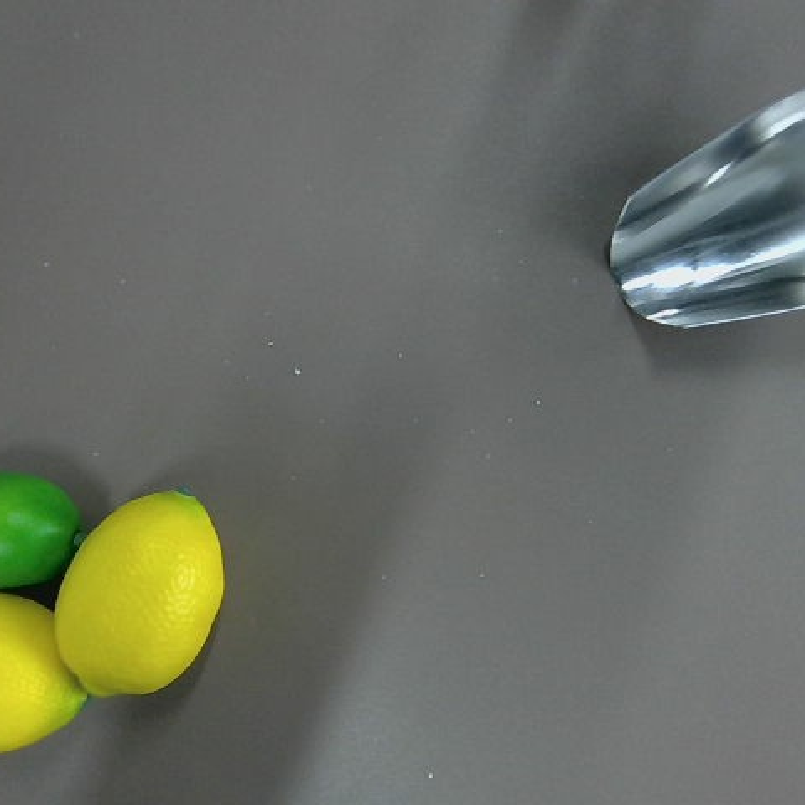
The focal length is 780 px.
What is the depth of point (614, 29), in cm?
39.4
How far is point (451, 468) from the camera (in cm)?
37.4
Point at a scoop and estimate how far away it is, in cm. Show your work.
Pixel: (790, 213)
Edge pixels: (752, 115), (788, 310)
Size in pixels = √((788 - 752)² + (310 - 115)²) = 198 px
Real size ≈ 9.2 cm
Distance = focal length · real size / size in pixels = 780 · 9.2 / 198 = 36.2 cm
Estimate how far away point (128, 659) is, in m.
0.317
